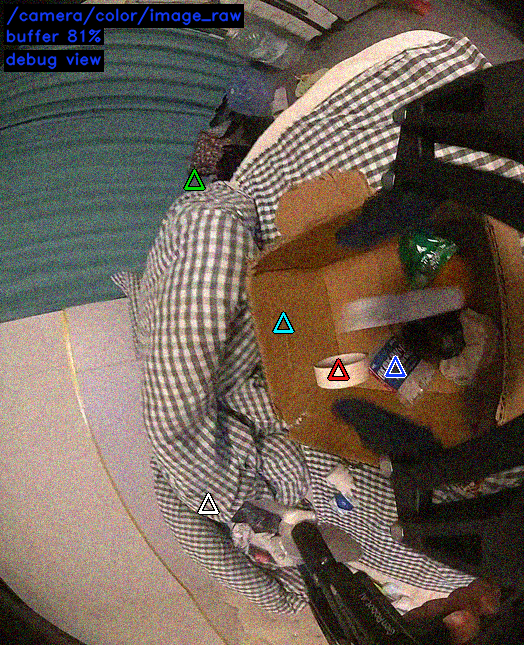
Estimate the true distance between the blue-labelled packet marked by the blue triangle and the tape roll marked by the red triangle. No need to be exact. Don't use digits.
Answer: Three inches.
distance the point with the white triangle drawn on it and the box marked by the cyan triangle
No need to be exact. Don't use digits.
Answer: Seventeen inches.
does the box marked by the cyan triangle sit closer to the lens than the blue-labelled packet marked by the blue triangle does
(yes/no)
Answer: No.
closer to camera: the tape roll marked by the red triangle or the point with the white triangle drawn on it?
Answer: The tape roll marked by the red triangle.
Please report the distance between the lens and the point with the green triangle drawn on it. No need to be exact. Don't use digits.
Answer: Sixty-three inches.
